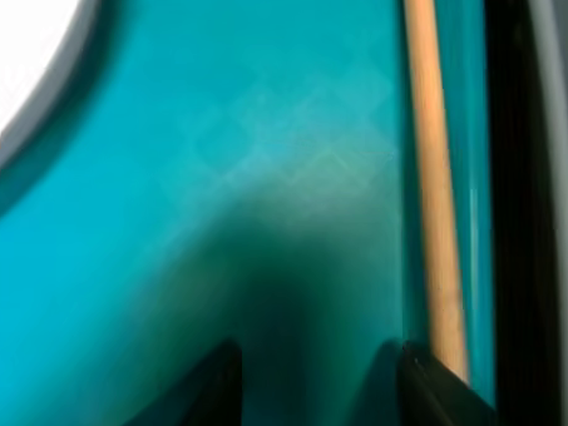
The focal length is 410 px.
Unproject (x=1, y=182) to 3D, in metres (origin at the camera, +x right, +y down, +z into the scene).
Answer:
(-0.069, -0.008, 0.105)

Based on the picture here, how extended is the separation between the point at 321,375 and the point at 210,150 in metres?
0.062

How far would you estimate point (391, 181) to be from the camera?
103 mm

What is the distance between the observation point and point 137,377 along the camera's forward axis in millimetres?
100

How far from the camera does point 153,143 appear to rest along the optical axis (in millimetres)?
106

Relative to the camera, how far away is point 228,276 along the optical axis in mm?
102

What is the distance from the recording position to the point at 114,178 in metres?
0.105

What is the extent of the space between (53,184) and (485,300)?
0.351 feet

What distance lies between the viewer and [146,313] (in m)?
0.102

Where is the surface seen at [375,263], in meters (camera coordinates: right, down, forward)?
(0.023, 0.013, 0.100)

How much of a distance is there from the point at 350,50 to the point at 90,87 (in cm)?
6.8

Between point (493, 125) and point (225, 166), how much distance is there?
66mm

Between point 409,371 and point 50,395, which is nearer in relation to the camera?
point 409,371

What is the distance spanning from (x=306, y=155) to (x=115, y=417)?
78 mm

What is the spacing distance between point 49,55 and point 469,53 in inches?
3.88

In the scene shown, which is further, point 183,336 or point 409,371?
point 183,336

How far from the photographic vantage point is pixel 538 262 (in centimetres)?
8.4

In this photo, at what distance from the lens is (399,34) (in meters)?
0.107

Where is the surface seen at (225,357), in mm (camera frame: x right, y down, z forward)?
(-12, 29, 83)

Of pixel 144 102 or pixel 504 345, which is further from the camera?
pixel 144 102

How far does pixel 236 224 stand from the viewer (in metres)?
0.103
